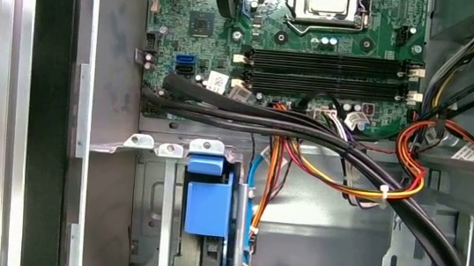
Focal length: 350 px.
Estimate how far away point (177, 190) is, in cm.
18.2
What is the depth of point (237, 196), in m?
0.184
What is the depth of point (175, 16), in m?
0.310
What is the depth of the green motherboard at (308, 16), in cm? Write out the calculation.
Actual span ≈ 24.6 cm
Endpoints: (148, 16), (426, 16)
Apparent span = 426 - 148 = 278 px
Depth = focal length × actual span / apparent span = 350 × 24.6 / 278 = 31.0 cm
